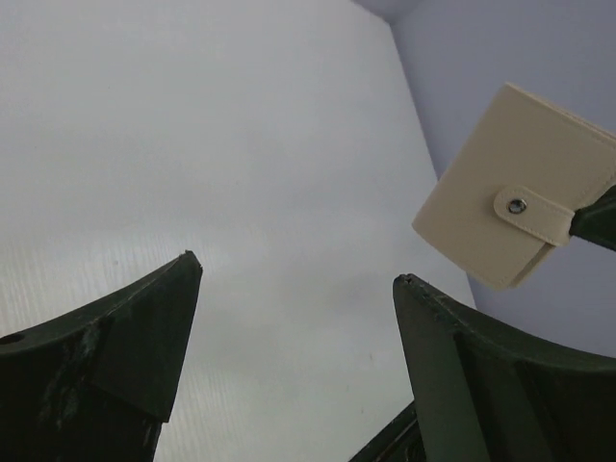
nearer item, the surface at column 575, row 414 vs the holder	the surface at column 575, row 414
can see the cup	false
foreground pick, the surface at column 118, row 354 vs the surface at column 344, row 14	the surface at column 118, row 354
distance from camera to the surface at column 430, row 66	81 cm
